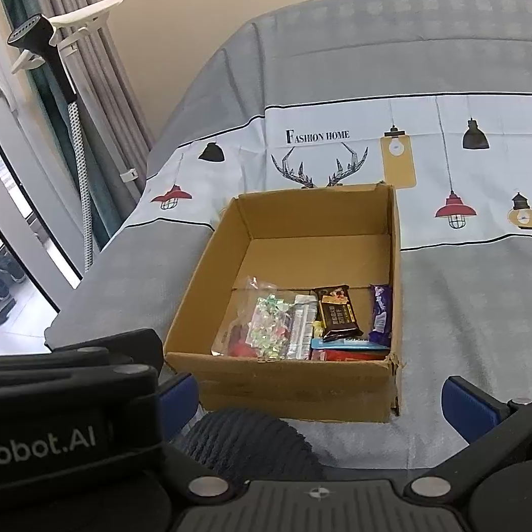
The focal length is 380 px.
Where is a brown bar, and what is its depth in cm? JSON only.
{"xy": [338, 317], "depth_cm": 52.7}
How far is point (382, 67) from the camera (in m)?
0.67
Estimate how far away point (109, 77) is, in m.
0.88
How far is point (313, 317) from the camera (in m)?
0.55
